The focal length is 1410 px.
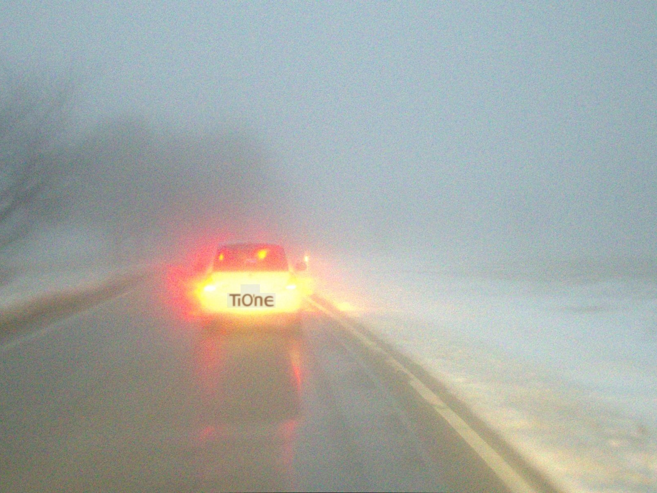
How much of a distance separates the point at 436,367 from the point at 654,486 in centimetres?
738

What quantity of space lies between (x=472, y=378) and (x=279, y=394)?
226 centimetres

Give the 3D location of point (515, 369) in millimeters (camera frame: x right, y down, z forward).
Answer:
(2162, 1412, 16280)

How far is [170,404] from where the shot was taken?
1240 centimetres

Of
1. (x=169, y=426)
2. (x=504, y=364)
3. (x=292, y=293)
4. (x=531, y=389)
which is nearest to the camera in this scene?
(x=169, y=426)

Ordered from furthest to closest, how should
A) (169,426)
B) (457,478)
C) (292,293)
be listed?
(292,293) > (169,426) > (457,478)

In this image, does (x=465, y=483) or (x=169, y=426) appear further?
(x=169, y=426)

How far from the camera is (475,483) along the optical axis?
849 cm

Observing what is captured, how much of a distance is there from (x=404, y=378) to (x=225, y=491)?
642 cm

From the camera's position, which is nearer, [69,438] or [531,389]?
[69,438]

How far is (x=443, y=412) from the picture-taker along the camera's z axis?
11.9 metres

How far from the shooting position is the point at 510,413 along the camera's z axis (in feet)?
37.6

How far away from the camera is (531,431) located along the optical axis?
34.8 feet

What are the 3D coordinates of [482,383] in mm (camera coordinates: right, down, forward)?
(1514, 1338, 13874)

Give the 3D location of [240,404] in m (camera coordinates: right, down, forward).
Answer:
(-0.78, 1.39, 12.47)

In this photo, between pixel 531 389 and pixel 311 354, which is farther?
pixel 311 354

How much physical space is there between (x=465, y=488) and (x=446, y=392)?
15.1 ft

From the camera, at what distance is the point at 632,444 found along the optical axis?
10.2 meters

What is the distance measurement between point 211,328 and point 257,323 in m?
0.69

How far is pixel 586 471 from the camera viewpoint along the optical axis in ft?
28.5

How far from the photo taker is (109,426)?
10959 millimetres

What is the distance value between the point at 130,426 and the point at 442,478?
327cm

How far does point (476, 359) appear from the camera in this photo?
55.2 ft
